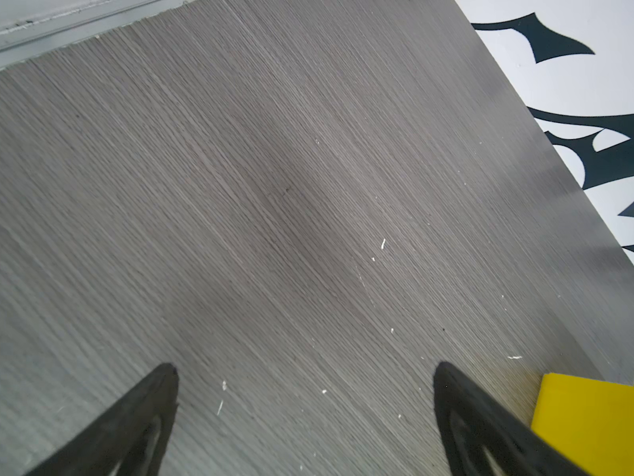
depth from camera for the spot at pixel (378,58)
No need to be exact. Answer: About 30 cm
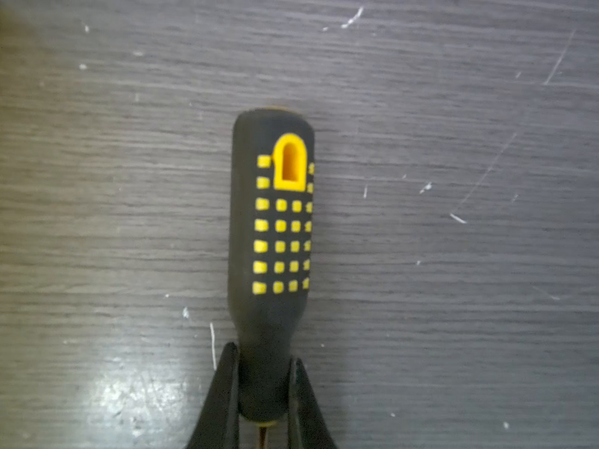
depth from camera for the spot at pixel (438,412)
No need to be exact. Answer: About 10 cm
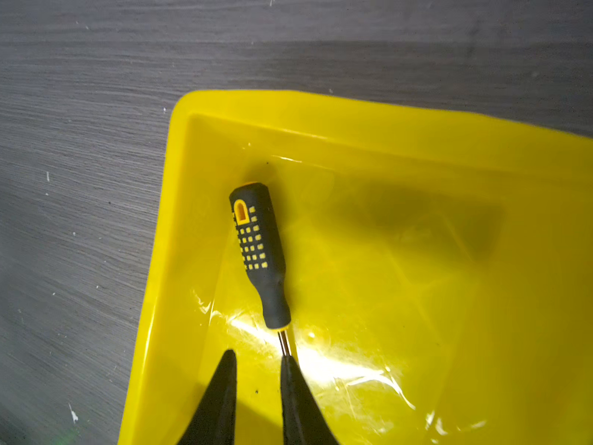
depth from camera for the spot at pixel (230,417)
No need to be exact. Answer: About 8 cm
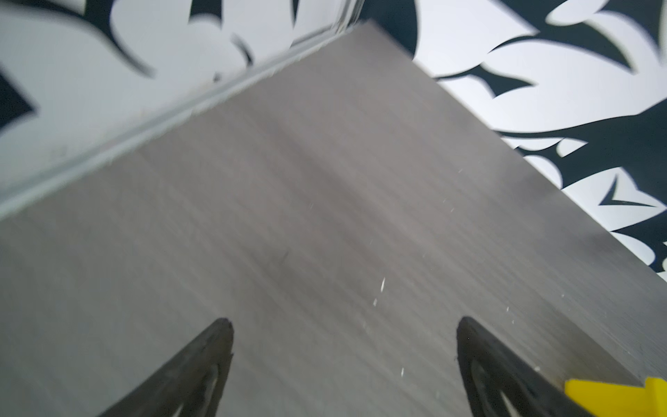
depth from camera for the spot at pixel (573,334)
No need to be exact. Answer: About 28 cm
